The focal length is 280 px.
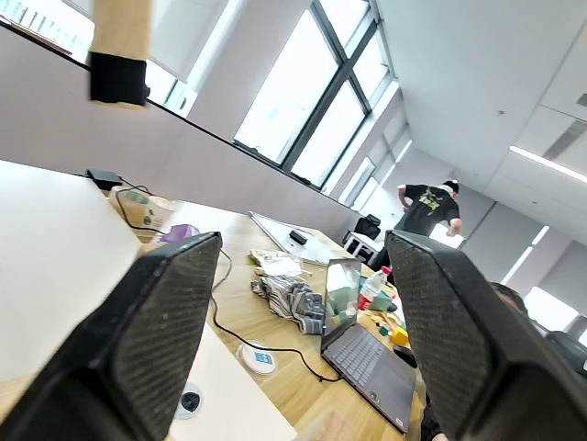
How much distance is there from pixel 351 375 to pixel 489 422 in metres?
0.71

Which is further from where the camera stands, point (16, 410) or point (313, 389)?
point (313, 389)

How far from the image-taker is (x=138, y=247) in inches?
26.47

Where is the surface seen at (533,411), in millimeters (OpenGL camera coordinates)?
(43, -34, -51)

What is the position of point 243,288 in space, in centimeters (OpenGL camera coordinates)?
(-16.3, -17.0, -79.0)

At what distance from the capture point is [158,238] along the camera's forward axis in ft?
2.52

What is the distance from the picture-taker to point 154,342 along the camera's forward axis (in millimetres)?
61

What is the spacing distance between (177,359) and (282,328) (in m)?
0.68

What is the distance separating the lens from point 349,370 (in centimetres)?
70.3

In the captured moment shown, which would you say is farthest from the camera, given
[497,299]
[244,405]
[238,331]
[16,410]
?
[238,331]

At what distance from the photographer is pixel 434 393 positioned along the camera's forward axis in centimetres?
7.5

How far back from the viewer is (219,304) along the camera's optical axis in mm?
661

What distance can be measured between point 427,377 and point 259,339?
0.60 m

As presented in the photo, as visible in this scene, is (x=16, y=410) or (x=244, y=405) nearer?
(x=16, y=410)

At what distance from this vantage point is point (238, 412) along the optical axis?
42.8cm

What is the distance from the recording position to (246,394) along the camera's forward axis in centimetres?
46.5

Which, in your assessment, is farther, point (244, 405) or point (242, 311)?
point (242, 311)

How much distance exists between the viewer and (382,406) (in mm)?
652

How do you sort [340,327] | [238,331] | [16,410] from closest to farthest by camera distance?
[16,410] < [238,331] < [340,327]

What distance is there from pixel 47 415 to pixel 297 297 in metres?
0.80

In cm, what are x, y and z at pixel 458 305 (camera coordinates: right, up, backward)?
(3.4, -1.7, -6.1)

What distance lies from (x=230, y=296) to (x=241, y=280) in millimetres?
108

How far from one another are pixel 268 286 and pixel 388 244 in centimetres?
75.9
